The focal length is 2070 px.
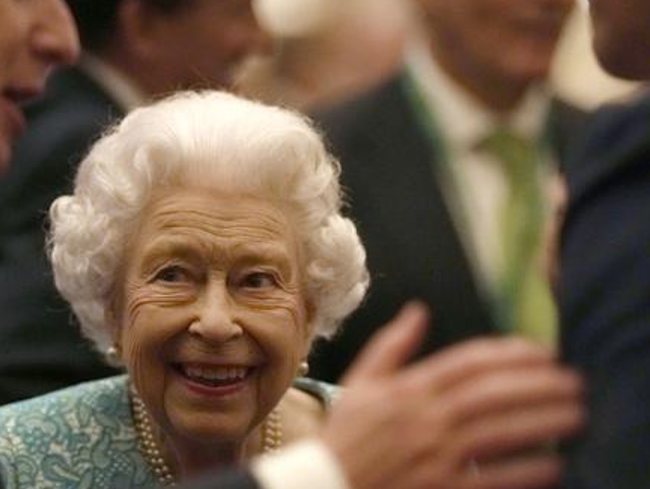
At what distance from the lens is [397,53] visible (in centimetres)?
871

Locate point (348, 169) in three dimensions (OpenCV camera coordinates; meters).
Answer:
(0.05, -0.16, 4.43)

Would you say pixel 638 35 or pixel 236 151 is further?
pixel 236 151

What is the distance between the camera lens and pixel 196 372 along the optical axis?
10.6 feet

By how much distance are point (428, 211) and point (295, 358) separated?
1.18m

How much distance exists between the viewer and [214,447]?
10.7 feet

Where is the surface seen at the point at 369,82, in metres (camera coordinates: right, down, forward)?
(0.18, -0.66, 8.44)

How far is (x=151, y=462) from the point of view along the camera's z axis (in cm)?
335

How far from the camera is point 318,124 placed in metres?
4.51

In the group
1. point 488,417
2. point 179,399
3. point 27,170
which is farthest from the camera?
point 27,170

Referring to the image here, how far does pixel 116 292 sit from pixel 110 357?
13cm

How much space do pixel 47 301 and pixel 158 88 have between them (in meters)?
0.80

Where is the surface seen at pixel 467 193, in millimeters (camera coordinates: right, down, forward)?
(312, -112, 4556)

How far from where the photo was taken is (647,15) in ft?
7.38

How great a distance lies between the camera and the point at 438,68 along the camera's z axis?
16.0 ft

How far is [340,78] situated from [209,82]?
14.6 feet

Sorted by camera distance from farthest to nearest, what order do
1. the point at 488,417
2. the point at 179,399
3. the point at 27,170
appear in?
the point at 27,170 → the point at 179,399 → the point at 488,417

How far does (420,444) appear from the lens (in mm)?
2022

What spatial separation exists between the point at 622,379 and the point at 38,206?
2.12 metres

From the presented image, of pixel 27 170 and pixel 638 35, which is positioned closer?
pixel 638 35

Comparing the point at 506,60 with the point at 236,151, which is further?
the point at 506,60

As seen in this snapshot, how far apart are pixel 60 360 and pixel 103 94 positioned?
71 centimetres

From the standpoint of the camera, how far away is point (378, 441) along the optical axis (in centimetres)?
204
